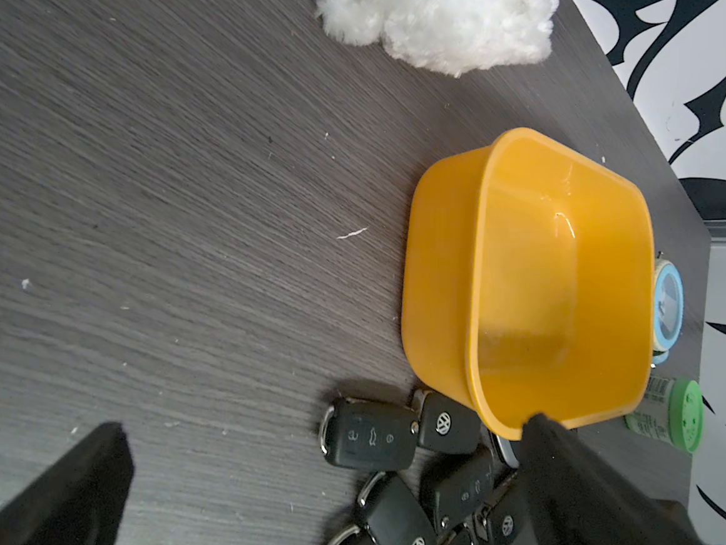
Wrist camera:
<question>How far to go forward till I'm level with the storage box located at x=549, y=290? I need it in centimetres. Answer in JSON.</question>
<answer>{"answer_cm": 23.5}</answer>
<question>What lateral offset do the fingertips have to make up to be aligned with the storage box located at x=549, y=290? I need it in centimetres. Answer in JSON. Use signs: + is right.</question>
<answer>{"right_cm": 19.9}</answer>
